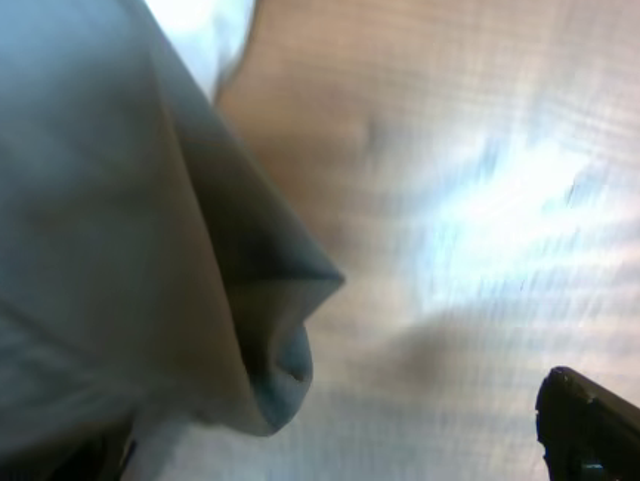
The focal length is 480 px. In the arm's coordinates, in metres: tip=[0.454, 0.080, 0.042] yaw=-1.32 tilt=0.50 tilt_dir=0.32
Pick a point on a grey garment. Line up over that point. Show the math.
Grey garment: pixel (99, 273)
Where the gripper would land: (343, 335)
Gap right in the picture: about -0.075 m
Gap up in the picture: about 0.018 m
Picture right, in the arm's axes = (cos(yaw), sin(yaw)) = (cos(-1.32), sin(-1.32)) = (0.248, -0.969)
Picture up, in the arm's axes = (-sin(yaw), cos(yaw)) = (0.969, 0.248)
Move = gap right * picture right + gap up * picture up = -0.075 * (0.248, -0.969) + 0.018 * (0.969, 0.248) = (-0.001, 0.077) m
New position = tip + move = (0.454, 0.080) + (-0.001, 0.077) = (0.453, 0.157) m
Distance to move = sqrt((-0.001)^2 + 0.077^2) = 0.077 m
Lined up before the move (within 0.02 m)? 0.077 >= 0.02, so no
